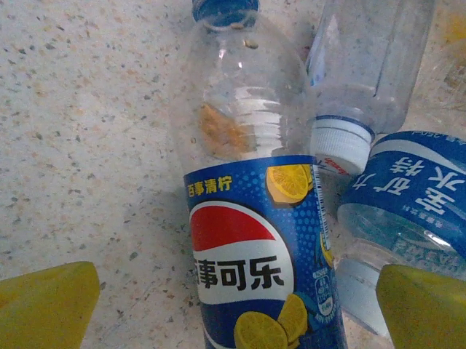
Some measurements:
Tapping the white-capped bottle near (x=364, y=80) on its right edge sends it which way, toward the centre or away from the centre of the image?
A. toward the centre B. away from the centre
A
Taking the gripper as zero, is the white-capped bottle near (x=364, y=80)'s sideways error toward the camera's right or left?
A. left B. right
B
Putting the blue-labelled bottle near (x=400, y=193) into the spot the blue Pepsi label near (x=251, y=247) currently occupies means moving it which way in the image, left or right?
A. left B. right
A
